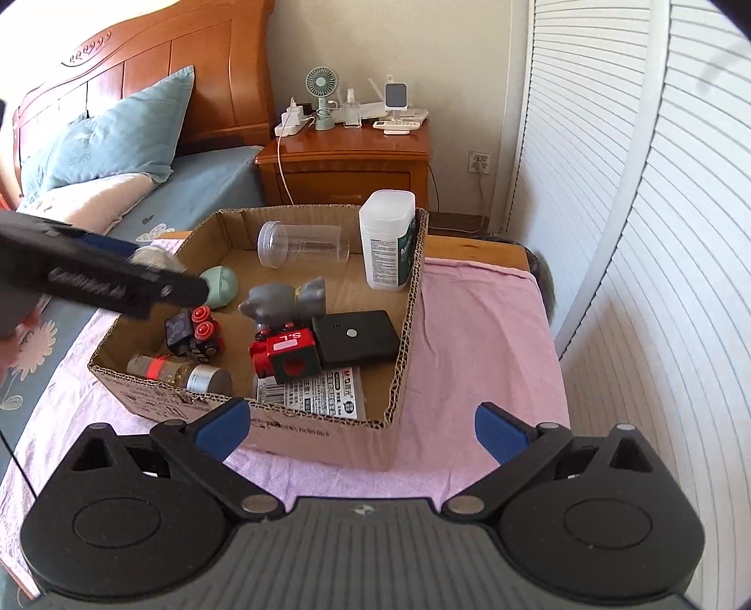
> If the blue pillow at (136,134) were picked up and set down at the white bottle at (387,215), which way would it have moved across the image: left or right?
Right.
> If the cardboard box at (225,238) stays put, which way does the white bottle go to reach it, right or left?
Left.
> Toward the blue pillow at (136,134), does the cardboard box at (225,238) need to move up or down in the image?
Up.
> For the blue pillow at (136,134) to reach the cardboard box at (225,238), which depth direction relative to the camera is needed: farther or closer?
Closer.
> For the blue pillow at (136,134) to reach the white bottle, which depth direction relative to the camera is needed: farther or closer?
Closer.
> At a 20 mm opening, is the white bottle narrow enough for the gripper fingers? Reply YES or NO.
NO.
